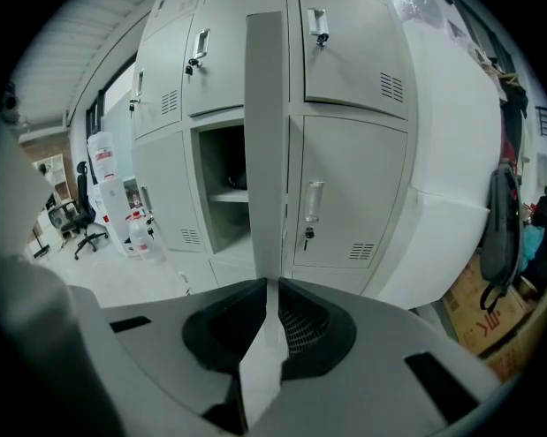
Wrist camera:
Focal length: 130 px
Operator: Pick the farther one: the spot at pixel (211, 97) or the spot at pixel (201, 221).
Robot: spot at pixel (201, 221)
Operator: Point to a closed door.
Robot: (349, 182)
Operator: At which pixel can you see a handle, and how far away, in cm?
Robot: (315, 201), 32.3 cm
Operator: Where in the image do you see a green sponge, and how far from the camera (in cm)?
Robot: Not in frame
